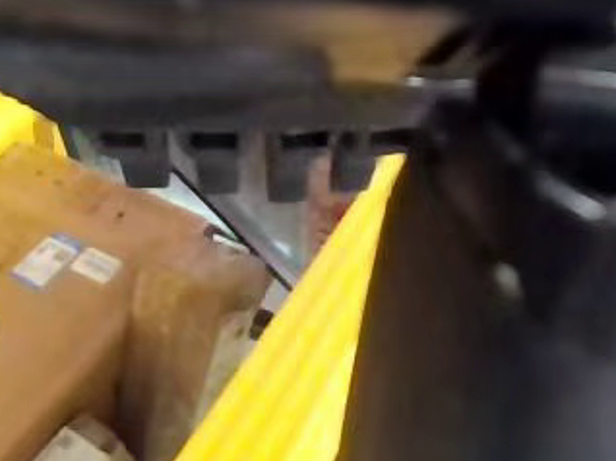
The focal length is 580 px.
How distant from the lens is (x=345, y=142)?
0.297 ft

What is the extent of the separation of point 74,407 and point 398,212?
0.462m

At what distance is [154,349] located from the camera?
1.586 ft

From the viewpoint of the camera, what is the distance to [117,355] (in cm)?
48.4

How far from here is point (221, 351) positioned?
48.6cm

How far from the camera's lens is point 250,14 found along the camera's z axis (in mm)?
48

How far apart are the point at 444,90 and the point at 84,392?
0.471 metres

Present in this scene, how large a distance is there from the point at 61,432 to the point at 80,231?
20.1 centimetres

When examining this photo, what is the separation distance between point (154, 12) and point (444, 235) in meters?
0.033

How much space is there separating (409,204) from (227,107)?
2.4 cm

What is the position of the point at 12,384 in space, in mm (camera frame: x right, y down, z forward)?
(-242, 127, 451)

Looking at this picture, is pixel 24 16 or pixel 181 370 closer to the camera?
pixel 24 16

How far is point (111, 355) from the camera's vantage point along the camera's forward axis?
47.6 cm

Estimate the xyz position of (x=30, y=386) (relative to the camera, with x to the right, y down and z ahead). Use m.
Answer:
(-0.225, 0.127, 0.447)

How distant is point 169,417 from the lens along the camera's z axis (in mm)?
499

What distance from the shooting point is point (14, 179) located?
62.0 centimetres

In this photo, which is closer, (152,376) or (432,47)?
(432,47)

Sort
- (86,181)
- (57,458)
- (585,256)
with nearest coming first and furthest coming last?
(585,256) < (57,458) < (86,181)

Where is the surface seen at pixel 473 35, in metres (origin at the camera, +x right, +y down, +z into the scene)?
(0.014, -0.017, 0.052)

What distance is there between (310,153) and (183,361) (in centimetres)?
41.9

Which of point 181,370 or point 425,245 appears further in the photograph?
point 181,370

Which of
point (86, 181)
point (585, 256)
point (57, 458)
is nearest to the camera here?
point (585, 256)

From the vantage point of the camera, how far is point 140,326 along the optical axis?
0.482 meters
